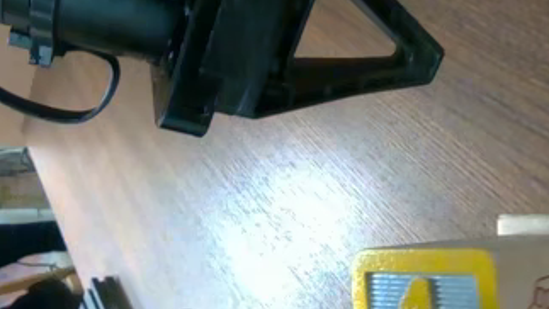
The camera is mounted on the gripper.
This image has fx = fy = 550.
Compute the depth of the spot at (432, 158) in camera coordinates. A rough figure will do. Tell me briefly.
Answer:
Around 27 centimeters.
is the spot at (490, 184) further away than 50 centimeters from cam
Answer:
No.
dist the spot at (109, 304) to the spot at (490, 184)? A rough figure will do. Answer in a sentence.
Answer:
My estimate is 38 centimeters.
Depth-wise, which is further back, the spot at (72, 136) or the spot at (238, 197)? Answer in a sentence.
Answer:
The spot at (72, 136) is deeper.
Estimate the distance between the camera and the spot at (109, 304). A rough figure will do. Tell me briefly.
Answer:
Approximately 50 centimeters.
